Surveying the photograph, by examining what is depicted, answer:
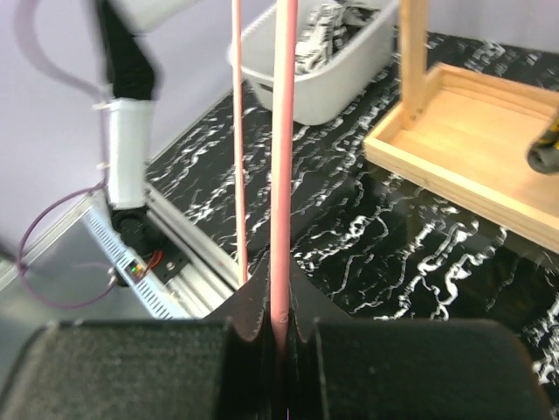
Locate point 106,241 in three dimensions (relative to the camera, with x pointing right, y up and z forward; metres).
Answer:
(-0.394, -0.061, 0.761)

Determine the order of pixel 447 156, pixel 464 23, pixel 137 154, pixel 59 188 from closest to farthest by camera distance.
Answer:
pixel 137 154 < pixel 447 156 < pixel 464 23 < pixel 59 188

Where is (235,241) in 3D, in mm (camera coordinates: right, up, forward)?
(-90, -53, 651)

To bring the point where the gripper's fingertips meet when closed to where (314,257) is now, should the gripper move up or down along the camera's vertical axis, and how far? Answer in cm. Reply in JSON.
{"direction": "down", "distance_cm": 5.5}

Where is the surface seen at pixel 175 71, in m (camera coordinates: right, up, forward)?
(-0.278, 0.367, 0.877)

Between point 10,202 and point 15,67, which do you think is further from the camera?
point 10,202

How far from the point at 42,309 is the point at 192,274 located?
1.167ft

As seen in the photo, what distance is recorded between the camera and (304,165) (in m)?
0.700

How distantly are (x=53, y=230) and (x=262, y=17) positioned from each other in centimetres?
72.0

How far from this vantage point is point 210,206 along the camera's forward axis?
2.359ft

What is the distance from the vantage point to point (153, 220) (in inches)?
29.52

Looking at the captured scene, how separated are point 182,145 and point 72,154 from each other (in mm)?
257

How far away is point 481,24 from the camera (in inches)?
28.24

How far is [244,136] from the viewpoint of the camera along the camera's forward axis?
0.807 m

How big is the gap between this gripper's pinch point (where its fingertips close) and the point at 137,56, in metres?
0.401

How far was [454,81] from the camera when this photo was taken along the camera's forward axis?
655mm

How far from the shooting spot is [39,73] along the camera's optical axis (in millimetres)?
689

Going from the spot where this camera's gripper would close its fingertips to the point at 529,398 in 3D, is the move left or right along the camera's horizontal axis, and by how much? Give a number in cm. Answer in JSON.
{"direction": "right", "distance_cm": 2.3}

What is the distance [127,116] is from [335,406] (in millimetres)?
537

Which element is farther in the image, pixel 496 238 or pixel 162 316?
pixel 162 316

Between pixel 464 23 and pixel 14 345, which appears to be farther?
pixel 464 23

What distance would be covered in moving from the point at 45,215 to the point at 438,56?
994 millimetres

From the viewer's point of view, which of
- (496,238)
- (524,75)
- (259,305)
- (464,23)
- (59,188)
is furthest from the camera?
(59,188)

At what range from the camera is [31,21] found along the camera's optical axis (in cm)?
64.5

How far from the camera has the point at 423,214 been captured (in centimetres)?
56.2

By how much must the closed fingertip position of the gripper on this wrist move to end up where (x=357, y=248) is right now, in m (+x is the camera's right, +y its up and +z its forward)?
(0.125, -0.037, 0.418)

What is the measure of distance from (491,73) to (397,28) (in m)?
0.286
